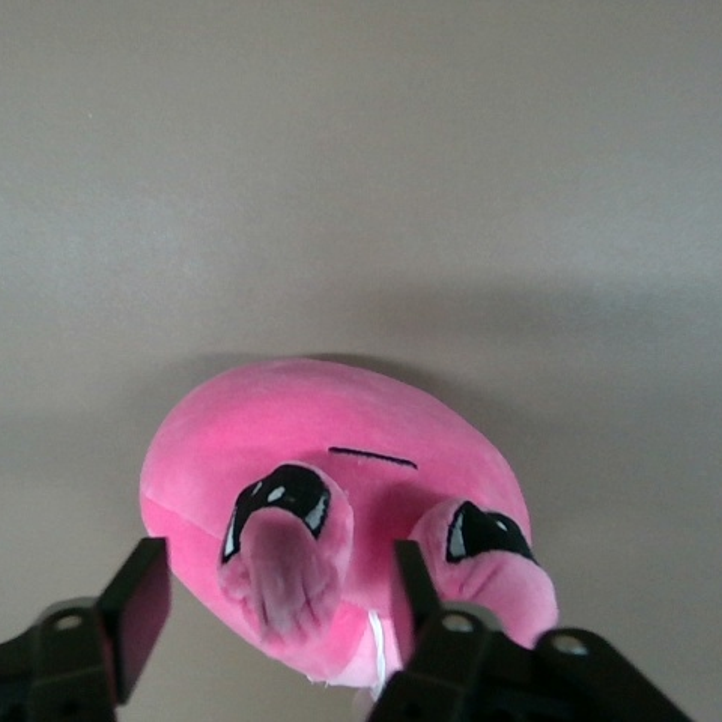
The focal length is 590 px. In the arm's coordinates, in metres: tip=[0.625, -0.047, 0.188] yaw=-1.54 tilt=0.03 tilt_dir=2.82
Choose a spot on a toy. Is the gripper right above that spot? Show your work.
Toy: at (288, 473)
Where the gripper would land: (282, 558)
Gap right in the picture: about 0.001 m
Gap up in the picture: about 0.022 m
Picture right, in the arm's axes = (cos(yaw), sin(yaw)) = (cos(-1.54), sin(-1.54)) = (0.031, -1.000)
Picture up, in the arm's axes = (-sin(yaw), cos(yaw)) = (1.000, 0.031)
Move = gap right * picture right + gap up * picture up = 0.001 * (0.031, -1.000) + 0.022 * (1.000, 0.031) = (0.022, 0.000) m
New position = tip + move = (0.625, -0.047) + (0.022, 0.000) = (0.647, -0.047) m
Length of the move = sqrt(0.022^2 + 0.000^2) = 0.022 m
Lined up (within 0.02 m)? 0.022 >= 0.02, so no
